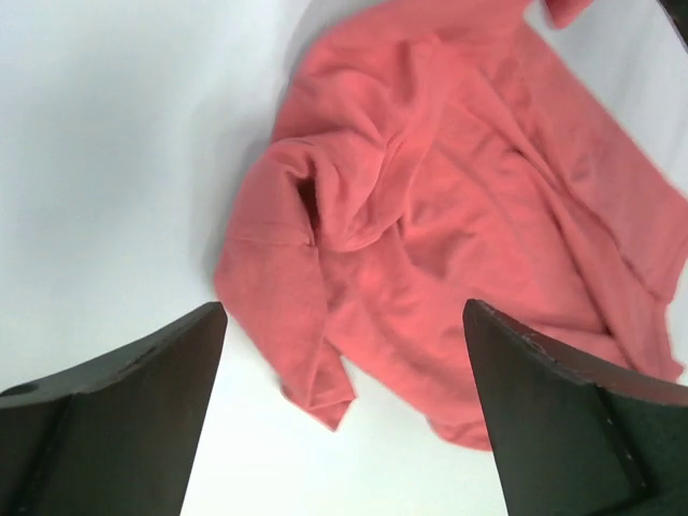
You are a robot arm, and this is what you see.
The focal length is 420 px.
the shirt at (452, 215) / the point at (152, 226) distance (cm) = 20.1
camera-to-shirt at (452, 215) distance (cm) = 30.8
range to the point at (284, 234) (cm) = 24.3
